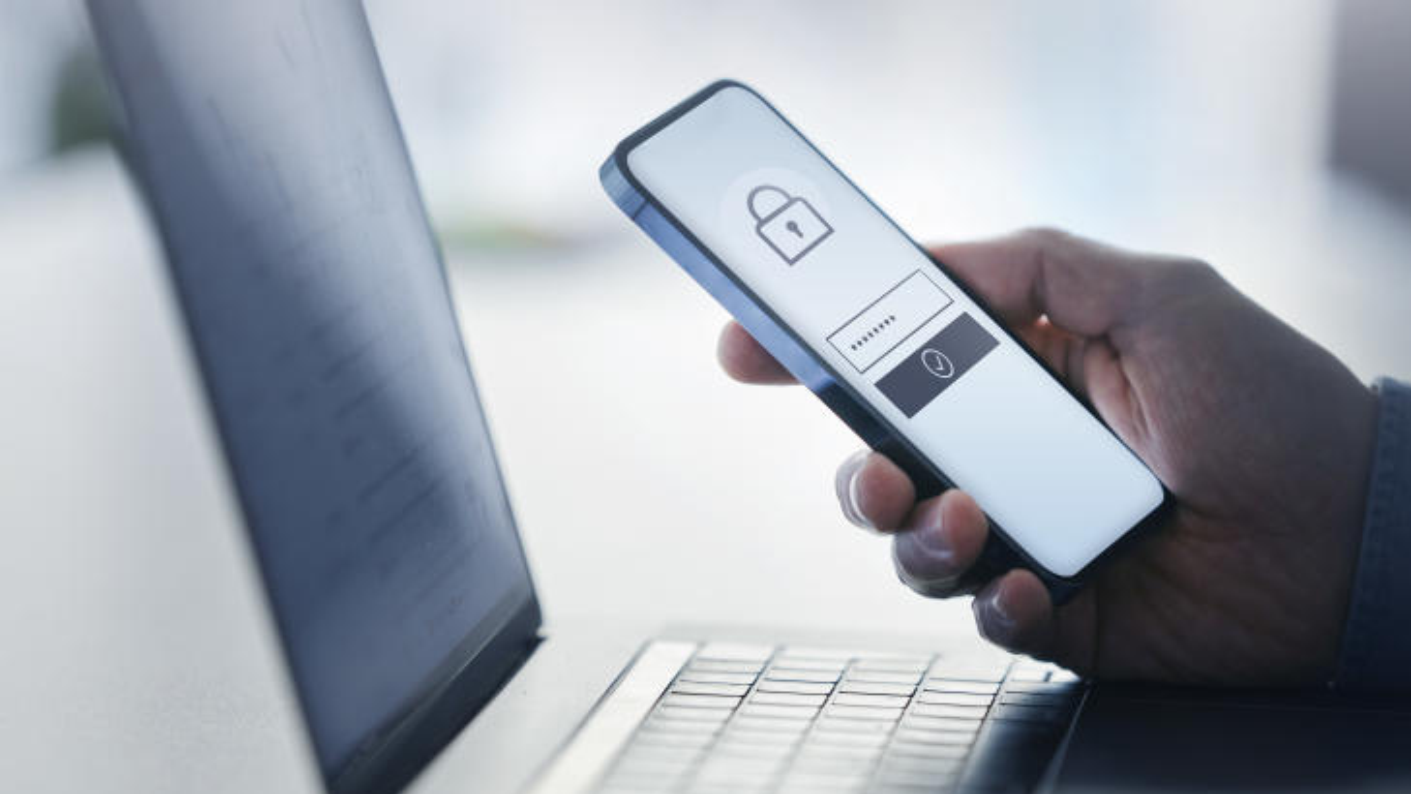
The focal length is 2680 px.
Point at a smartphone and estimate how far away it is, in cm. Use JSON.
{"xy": [879, 330], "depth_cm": 65.0}
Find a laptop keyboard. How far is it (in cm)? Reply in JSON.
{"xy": [837, 744], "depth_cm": 55.5}
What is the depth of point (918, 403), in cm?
64.6
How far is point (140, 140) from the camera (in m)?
0.495
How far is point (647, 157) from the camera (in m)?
0.641
